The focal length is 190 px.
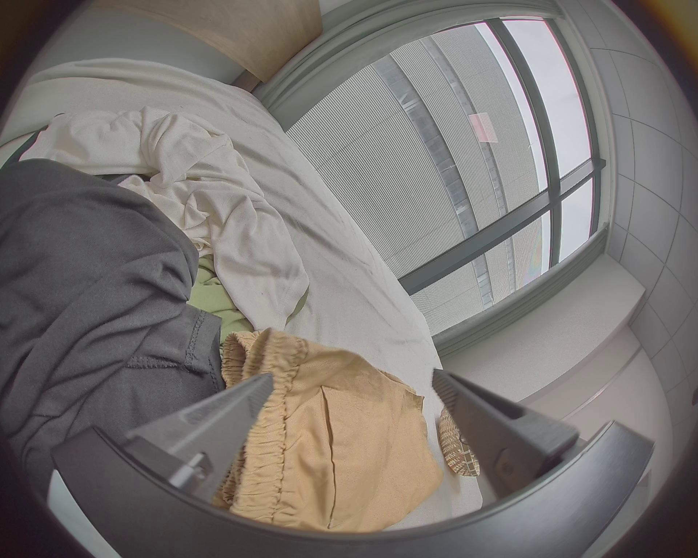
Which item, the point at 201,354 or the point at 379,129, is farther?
the point at 379,129

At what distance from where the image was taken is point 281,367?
0.111m

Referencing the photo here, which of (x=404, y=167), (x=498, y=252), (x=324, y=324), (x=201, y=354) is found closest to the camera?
(x=201, y=354)

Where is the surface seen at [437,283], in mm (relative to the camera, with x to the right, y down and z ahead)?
(785, 39, 1556)

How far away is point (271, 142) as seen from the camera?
1.613 feet

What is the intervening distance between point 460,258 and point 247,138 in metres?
1.443

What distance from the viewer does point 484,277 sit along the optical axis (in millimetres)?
1615

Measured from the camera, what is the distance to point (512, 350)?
1.459m

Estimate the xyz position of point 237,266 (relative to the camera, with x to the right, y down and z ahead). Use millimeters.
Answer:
(-108, -12, 168)

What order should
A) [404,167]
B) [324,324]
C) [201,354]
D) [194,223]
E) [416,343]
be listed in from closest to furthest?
1. [201,354]
2. [194,223]
3. [324,324]
4. [416,343]
5. [404,167]

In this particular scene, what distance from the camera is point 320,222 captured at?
49.8 cm

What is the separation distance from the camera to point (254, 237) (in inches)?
7.46

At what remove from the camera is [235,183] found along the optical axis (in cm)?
17.0

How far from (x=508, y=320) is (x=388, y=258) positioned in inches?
59.02

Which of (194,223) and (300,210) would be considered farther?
(300,210)

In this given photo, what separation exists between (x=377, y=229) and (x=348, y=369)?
3.755 ft

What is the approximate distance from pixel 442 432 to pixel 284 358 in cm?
59.9

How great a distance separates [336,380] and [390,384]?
16.7 cm

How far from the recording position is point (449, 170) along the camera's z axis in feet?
3.394

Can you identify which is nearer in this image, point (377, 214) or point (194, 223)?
point (194, 223)

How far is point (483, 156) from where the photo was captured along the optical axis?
940mm

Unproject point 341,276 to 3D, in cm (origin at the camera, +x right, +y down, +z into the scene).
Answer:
(-1.5, -0.7, 43.8)

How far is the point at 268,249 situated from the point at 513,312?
7.282 ft
